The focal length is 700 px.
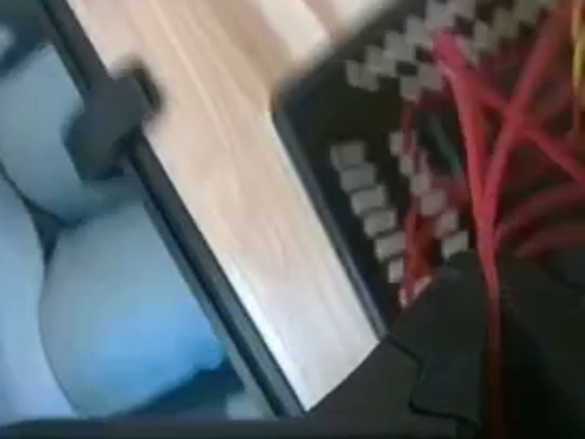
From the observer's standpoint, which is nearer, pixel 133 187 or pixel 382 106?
pixel 382 106

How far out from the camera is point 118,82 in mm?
302

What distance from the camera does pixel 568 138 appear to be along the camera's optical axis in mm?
183

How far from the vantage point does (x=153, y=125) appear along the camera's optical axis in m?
0.30

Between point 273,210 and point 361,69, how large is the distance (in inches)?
3.79

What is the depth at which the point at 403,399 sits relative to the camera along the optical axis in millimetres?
63

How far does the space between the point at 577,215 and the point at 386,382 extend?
0.14 metres

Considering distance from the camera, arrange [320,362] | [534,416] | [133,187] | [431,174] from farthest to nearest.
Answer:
[133,187] > [320,362] > [431,174] > [534,416]

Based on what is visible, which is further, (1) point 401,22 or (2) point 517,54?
(2) point 517,54

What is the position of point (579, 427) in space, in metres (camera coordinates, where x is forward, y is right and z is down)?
(0.061, 0.026, 0.019)

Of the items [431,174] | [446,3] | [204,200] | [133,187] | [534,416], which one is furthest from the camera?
[133,187]

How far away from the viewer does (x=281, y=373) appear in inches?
10.92

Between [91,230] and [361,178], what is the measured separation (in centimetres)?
50.7

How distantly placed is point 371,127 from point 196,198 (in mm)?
111

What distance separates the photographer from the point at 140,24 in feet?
0.98

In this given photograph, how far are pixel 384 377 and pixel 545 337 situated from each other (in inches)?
0.78

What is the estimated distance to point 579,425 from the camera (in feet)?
0.20

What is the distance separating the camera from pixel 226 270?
0.29 metres

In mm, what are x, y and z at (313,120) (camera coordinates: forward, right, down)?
(188, 6, -27)

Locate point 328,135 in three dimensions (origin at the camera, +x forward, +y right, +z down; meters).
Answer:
(0.191, 0.010, -0.023)

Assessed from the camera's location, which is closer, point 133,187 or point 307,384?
point 307,384

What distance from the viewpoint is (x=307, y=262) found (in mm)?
260
